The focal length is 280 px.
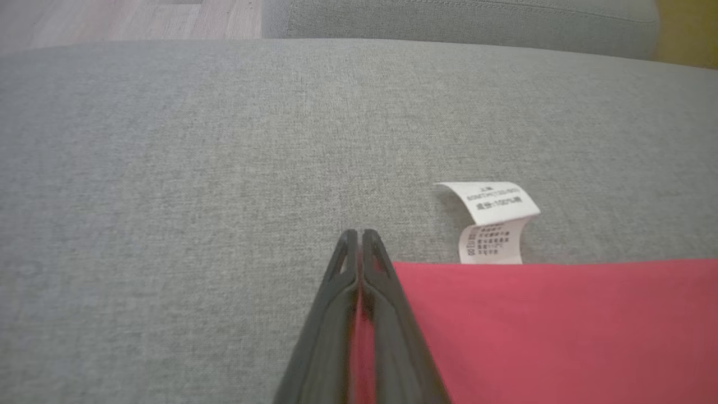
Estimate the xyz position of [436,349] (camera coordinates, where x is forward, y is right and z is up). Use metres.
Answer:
(0.091, 0.026, -0.045)

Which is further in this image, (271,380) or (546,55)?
(546,55)

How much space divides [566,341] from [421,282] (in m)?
0.055

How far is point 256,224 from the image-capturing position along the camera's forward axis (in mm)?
109

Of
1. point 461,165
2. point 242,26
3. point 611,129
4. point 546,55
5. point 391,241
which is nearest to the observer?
point 391,241

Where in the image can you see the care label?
(493, 224)

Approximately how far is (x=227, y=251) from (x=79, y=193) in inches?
2.89

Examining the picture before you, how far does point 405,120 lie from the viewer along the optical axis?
142 mm

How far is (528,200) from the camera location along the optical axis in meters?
0.111

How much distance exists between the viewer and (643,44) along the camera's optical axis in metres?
0.361

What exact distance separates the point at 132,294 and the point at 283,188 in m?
0.066

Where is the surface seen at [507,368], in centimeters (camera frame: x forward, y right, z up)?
(9.0, 5.0, -5.2)

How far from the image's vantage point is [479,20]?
0.311m

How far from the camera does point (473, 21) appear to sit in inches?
12.24

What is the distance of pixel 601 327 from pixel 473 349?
0.051 m

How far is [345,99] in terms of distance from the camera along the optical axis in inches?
5.81

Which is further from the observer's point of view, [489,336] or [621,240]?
[621,240]

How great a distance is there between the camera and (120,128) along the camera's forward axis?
0.427ft
